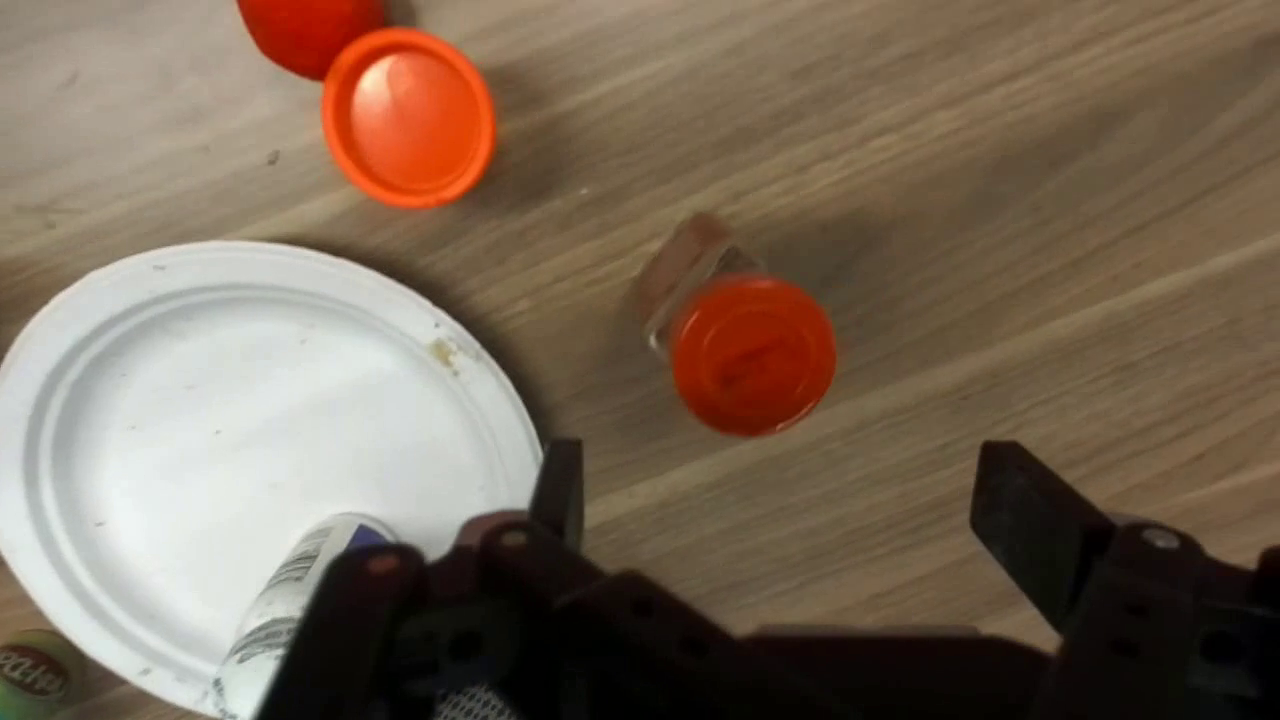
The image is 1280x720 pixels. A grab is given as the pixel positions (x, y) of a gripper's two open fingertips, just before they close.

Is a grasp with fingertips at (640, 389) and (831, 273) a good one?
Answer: Yes

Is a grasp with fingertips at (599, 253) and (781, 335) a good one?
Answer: No

